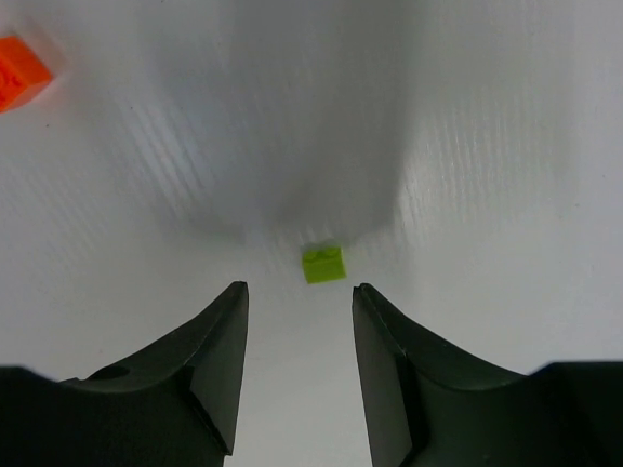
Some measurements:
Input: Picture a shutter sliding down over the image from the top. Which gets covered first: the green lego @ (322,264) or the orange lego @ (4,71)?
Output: the orange lego
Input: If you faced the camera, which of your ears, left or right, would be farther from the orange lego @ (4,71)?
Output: left
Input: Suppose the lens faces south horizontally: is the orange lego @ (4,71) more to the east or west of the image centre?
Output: east
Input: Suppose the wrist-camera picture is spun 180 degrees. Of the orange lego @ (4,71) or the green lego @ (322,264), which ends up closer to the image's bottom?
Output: the orange lego
